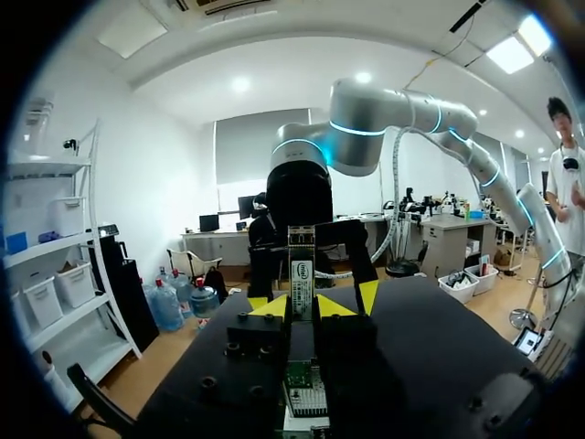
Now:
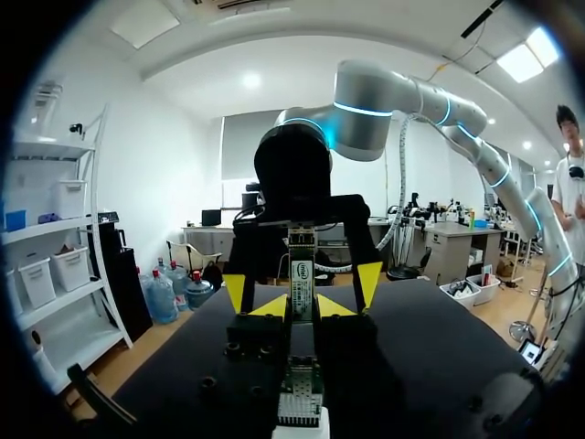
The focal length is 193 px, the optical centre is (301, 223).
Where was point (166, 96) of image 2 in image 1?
[157, 104]
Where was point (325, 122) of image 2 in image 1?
[323, 141]
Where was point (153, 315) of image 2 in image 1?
[159, 324]
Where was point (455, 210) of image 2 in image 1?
[450, 203]
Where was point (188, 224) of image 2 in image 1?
[187, 231]
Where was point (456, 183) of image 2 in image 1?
[450, 176]
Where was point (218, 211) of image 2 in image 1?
[216, 216]
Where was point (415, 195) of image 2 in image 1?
[409, 190]
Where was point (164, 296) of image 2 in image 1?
[168, 305]
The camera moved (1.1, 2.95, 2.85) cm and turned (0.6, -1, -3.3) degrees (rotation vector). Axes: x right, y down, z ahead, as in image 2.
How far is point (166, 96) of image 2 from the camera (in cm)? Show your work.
Match in image 1: (157, 104)
Lens distortion: too large to triangulate
Depth ≈ 170.4 cm
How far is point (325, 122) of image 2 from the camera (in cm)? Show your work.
Match in image 1: (323, 141)
Lens distortion: too large to triangulate
Depth ≈ 28.4 cm
